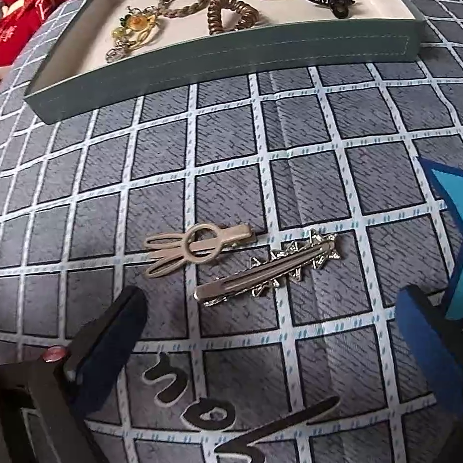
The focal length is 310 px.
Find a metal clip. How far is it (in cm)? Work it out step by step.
Position in the image: (263, 275)
Edge pixels: (201, 303), (335, 242)
Span in the image = √((335 − 201)² + (303 − 242)²) = 147 px
Actual span ≈ 6.4 cm
Depth = focal length × actual span ÷ span in the image = 310 × 6.4 ÷ 147 = 13.5 cm
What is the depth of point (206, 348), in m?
0.12
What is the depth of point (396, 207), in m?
0.14
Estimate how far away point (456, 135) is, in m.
0.15
